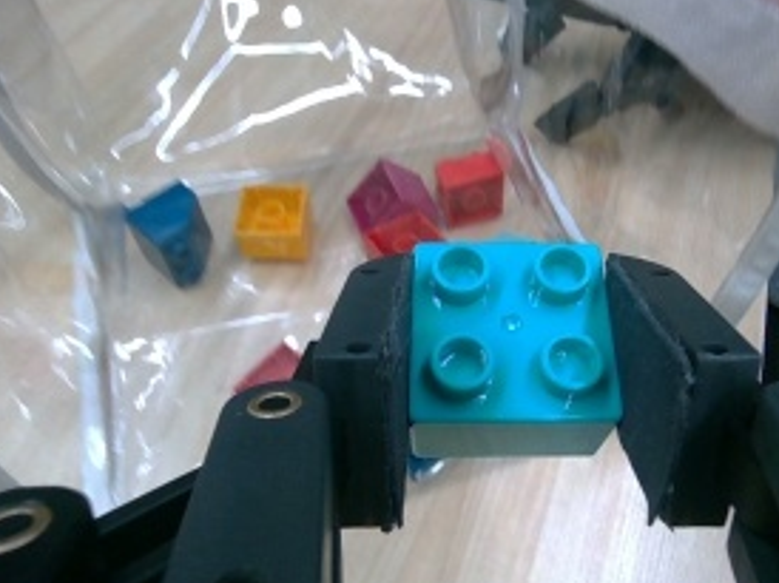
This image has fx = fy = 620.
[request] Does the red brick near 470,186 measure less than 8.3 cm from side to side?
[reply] yes
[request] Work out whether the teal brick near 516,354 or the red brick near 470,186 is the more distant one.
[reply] red brick
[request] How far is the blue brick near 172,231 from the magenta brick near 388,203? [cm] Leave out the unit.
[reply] 10.0
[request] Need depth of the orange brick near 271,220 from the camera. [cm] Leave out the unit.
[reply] 30.1
